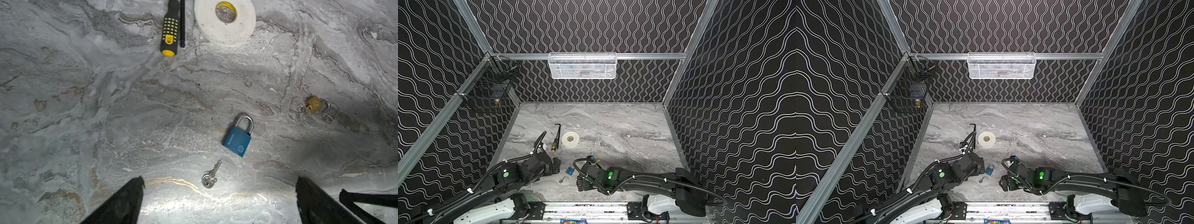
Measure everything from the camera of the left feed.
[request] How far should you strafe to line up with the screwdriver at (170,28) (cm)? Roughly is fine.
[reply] 7 cm left, more or less.
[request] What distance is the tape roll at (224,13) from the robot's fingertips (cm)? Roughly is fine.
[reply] Looks like 29 cm.
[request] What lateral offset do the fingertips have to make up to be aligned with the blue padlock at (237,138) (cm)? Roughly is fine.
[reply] 3 cm right to line up with the blue padlock at (237,138).
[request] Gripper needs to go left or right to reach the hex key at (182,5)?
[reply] Left, that's it.
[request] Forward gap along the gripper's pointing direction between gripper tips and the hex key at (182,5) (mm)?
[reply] About 252 mm.
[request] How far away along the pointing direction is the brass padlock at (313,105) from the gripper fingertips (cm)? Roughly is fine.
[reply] Roughly 20 cm.
